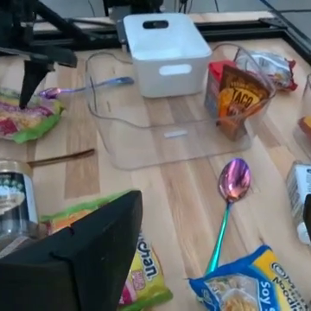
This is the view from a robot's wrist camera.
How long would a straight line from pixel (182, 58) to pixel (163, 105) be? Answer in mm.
Estimated: 93mm.
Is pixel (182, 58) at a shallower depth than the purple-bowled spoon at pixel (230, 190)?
No
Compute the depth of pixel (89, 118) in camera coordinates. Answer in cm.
It's roughly 50.9cm from the lens.
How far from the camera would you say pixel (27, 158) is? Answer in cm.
45.1cm from the camera.
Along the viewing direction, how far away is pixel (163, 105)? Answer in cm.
I'd estimate 52.5cm.
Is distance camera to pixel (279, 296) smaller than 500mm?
Yes
